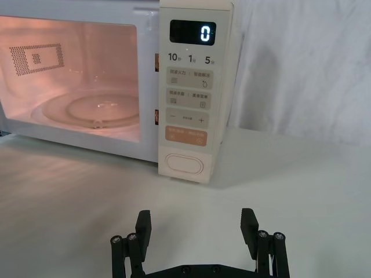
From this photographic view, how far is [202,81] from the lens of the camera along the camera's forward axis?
0.277 metres

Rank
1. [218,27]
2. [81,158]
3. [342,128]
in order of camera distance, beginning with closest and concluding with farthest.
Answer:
[218,27] → [81,158] → [342,128]

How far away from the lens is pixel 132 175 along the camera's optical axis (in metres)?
0.371

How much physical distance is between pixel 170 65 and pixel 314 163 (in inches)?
13.50

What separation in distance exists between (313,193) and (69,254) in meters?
0.352

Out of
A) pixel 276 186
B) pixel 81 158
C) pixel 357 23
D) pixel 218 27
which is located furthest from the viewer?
pixel 357 23

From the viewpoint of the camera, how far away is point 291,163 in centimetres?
43.5

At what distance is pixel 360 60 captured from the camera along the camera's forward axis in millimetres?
515

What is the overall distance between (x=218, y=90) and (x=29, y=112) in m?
0.396

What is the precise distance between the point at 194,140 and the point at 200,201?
89 millimetres

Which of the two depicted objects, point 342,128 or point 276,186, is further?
point 342,128

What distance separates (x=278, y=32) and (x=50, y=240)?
59.3cm

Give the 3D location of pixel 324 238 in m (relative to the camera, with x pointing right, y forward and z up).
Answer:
(0.175, 0.284, -0.124)

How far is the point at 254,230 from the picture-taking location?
0.504 feet

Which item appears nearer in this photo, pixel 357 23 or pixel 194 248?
pixel 194 248

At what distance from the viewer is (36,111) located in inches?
18.23

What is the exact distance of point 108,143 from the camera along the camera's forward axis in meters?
0.392

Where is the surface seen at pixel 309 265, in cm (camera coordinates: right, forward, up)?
(13.8, 25.0, -13.9)

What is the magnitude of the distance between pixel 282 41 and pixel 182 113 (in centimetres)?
39.1

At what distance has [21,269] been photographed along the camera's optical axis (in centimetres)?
22.8

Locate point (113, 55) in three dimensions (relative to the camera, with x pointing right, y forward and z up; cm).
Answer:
(-19.3, 61.7, 23.1)

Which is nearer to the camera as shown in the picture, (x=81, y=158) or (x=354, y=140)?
(x=81, y=158)

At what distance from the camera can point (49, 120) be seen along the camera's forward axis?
1.403 ft
